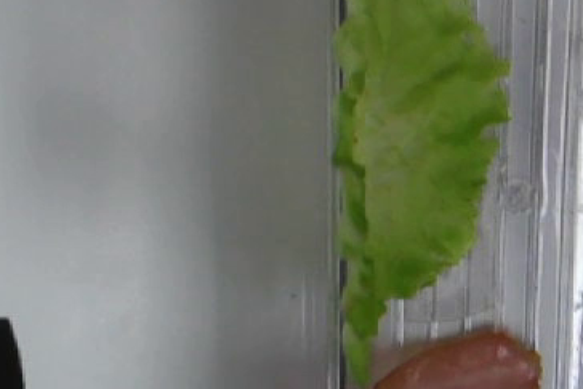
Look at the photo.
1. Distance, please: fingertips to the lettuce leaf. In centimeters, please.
12 cm
